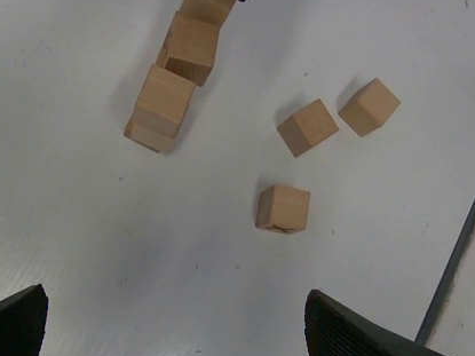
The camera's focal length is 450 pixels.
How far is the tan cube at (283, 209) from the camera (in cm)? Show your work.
Physical size ≈ 3.6 cm
Endpoints: (259, 206), (307, 212)
Apparent size = √((307 - 259)² + (212 - 206)²) = 48 px
Depth = focal length · physical size / apparent size = 450 · 3.6 / 48 = 33.8 cm
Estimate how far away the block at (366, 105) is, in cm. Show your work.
Physical size ≈ 3.3 cm
Endpoints: (355, 94), (384, 123)
Apparent size = √((384 - 355)² + (123 - 94)²) = 41 px
Depth = focal length · physical size / apparent size = 450 · 3.3 / 41 = 36.2 cm
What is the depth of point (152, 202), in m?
0.342
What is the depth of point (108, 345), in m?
0.324
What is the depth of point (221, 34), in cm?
36.8
